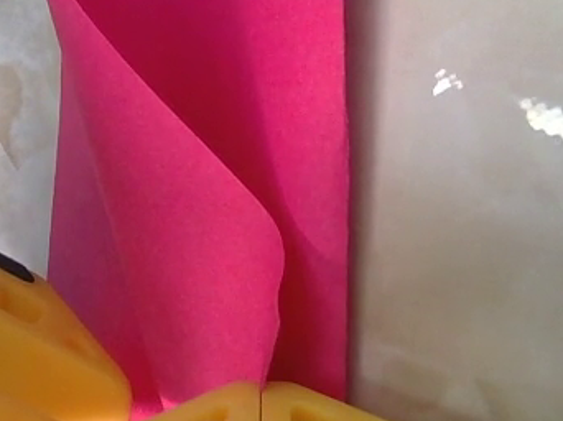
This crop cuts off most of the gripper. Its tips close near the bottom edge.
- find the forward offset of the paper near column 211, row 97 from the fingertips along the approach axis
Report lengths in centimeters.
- 3.3 centimeters.
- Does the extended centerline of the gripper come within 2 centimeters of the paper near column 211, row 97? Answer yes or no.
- No.
